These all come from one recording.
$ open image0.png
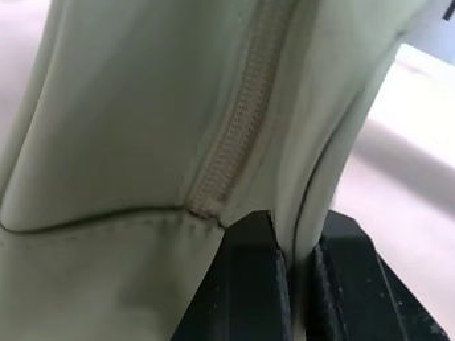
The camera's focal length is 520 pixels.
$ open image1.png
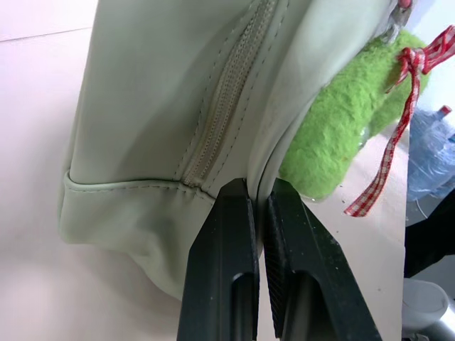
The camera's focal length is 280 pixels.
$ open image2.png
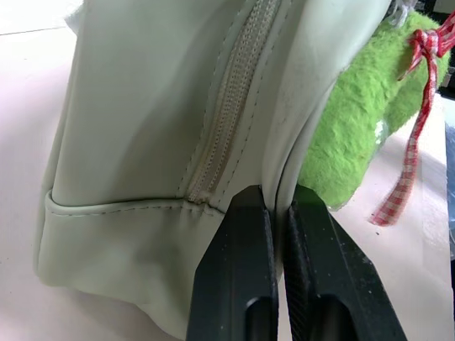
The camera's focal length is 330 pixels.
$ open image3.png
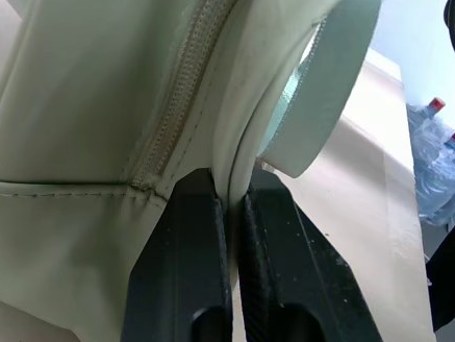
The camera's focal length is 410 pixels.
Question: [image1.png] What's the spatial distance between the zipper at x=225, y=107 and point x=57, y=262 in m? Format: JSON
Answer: {"answer_m": 0.113}

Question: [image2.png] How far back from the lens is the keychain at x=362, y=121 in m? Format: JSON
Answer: {"answer_m": 0.094}

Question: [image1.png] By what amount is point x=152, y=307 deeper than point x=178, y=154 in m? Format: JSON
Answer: {"answer_m": 0.028}

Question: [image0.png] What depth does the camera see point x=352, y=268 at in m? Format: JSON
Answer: {"answer_m": 0.067}

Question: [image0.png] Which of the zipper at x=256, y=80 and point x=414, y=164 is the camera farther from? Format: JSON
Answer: {"answer": "point x=414, y=164"}

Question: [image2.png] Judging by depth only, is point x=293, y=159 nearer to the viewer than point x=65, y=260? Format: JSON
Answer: {"answer": true}

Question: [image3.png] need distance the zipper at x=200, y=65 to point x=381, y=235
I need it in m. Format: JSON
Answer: {"answer_m": 0.224}

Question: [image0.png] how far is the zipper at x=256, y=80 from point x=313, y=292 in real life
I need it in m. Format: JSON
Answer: {"answer_m": 0.038}

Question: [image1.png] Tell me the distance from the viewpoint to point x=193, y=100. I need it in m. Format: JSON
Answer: {"answer_m": 0.096}

